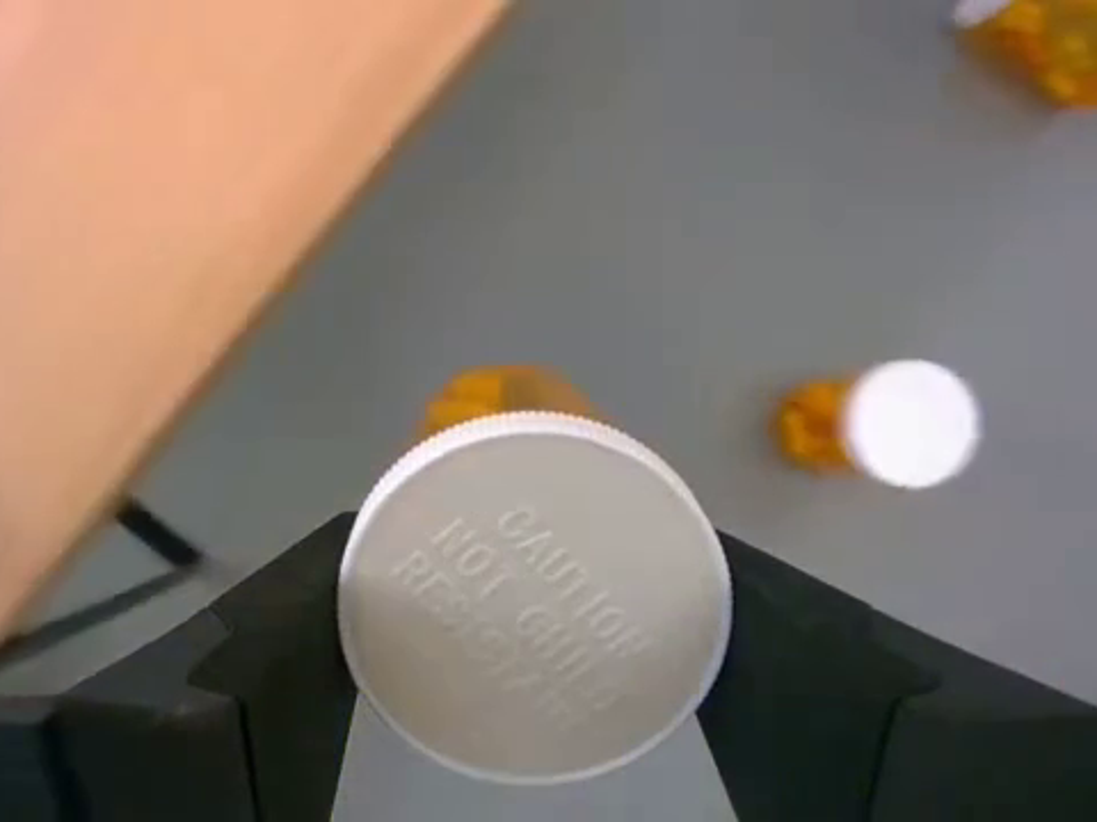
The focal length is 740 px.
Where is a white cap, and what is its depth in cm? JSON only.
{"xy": [538, 597], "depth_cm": 8.6}
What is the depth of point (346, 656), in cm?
8.6
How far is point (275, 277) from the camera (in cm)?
16.8
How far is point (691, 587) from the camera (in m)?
0.09
